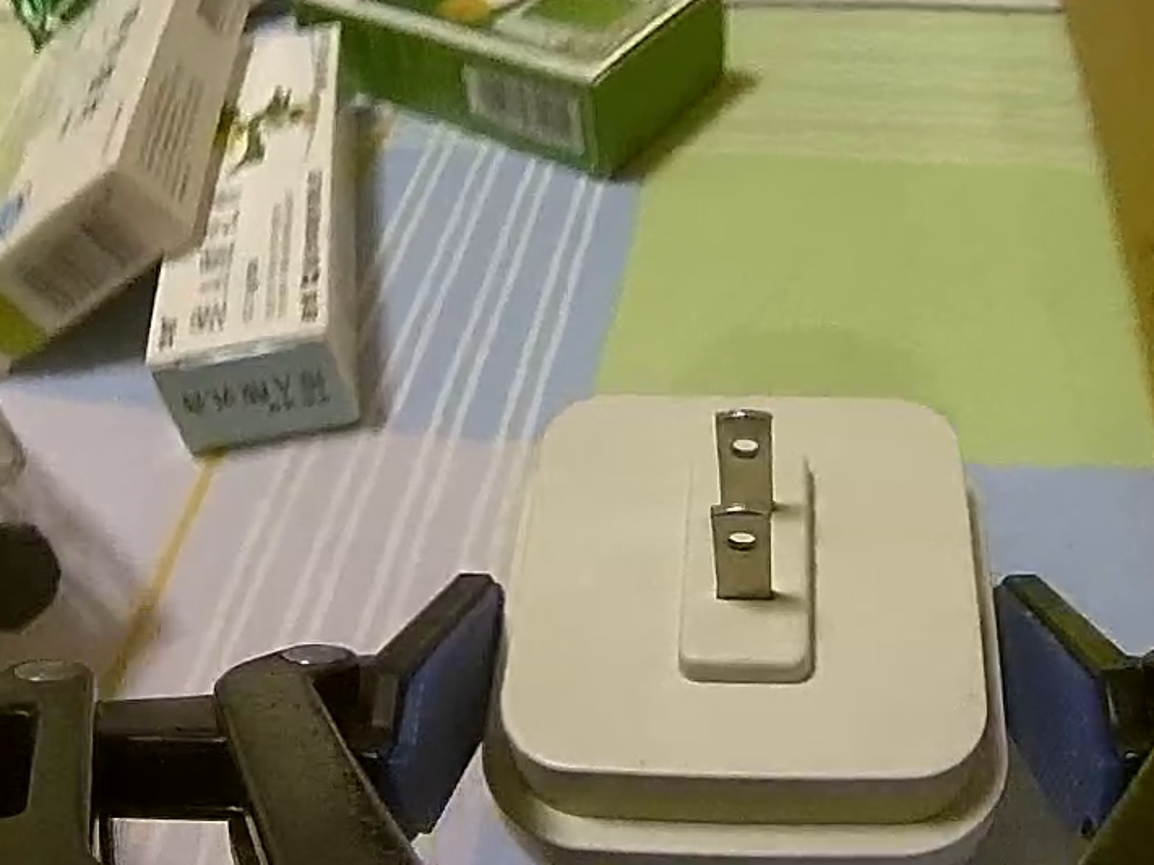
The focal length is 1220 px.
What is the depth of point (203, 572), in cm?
21.4
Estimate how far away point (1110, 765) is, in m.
0.095
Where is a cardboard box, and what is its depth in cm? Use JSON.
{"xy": [249, 352], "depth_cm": 22.1}
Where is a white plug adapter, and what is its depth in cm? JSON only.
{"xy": [745, 690], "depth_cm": 12.0}
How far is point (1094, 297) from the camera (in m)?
0.263
